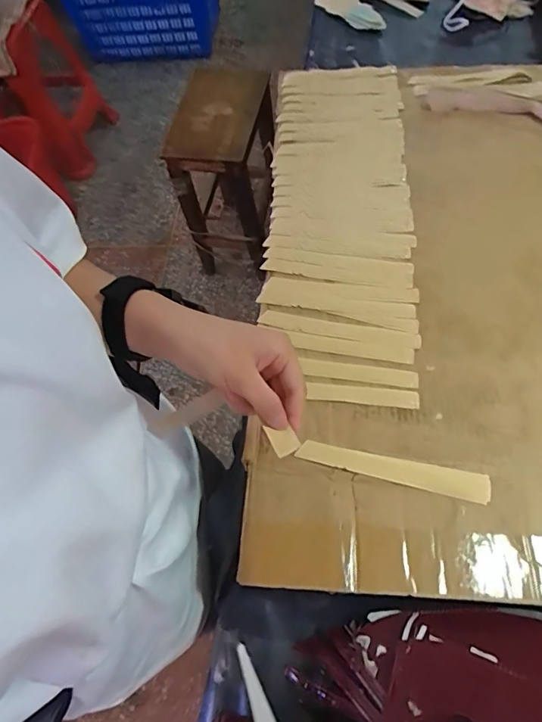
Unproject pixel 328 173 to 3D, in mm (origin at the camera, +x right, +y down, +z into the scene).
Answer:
(78, -256, 617)

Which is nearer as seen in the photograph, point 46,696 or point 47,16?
point 46,696

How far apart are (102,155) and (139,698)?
1.81 m

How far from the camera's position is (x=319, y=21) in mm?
805

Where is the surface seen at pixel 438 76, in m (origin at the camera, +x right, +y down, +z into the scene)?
(0.255, -0.432, 0.685)

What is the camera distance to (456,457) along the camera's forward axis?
0.43 meters

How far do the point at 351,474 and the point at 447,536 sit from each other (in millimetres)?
98

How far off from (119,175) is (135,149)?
17.3 centimetres

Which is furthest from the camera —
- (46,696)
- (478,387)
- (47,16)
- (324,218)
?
(47,16)

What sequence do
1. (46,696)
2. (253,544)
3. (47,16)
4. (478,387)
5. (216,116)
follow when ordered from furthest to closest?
(47,16), (216,116), (478,387), (253,544), (46,696)

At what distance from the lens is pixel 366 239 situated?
1.841 ft

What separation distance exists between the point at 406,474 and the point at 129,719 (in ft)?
3.40

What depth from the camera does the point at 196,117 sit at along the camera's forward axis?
111.7 centimetres

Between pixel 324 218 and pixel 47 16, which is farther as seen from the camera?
pixel 47 16

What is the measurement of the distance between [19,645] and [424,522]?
326 millimetres

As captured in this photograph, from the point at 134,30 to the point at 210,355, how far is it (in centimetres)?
221.8

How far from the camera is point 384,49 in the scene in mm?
762

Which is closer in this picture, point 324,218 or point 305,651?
point 305,651

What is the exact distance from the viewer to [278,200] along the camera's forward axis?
59.4 centimetres

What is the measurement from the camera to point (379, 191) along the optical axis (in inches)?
23.49

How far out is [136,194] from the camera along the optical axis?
171.3cm

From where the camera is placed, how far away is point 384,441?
44.5cm

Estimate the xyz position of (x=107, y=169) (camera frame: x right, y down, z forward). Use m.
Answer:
(-0.639, -0.752, 1.768)
